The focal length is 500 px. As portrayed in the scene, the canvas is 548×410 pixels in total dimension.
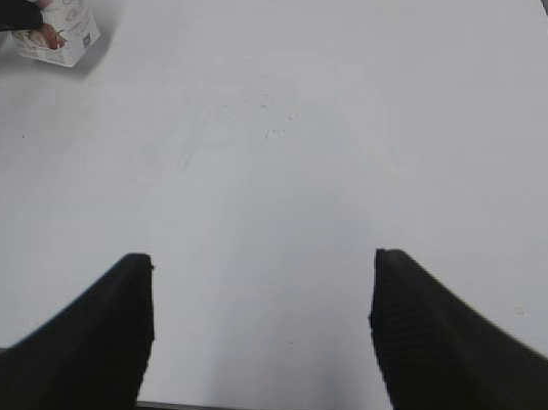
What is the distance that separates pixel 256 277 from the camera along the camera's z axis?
37.9 centimetres

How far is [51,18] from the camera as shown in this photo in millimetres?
407

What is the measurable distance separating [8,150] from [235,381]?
27.3 cm

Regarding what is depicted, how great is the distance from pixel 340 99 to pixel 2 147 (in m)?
0.31

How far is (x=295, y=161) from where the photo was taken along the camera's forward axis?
444 mm

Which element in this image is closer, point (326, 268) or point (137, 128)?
point (326, 268)

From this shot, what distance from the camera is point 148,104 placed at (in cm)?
46.8

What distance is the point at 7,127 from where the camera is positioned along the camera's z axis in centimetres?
44.1

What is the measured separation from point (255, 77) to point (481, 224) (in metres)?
0.25

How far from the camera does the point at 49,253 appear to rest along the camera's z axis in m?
0.38

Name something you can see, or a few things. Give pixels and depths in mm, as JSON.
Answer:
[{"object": "bottle", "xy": [49, 8], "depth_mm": 399}]

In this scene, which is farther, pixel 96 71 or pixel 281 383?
pixel 96 71

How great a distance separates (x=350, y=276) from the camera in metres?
0.39

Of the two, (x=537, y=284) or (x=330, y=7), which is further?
(x=330, y=7)

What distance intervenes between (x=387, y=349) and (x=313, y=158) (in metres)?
0.34

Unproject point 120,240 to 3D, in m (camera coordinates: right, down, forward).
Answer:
(-0.118, 0.027, 0.388)

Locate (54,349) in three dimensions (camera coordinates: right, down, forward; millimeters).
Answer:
(-34, 22, 79)

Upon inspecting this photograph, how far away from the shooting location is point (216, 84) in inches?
19.29
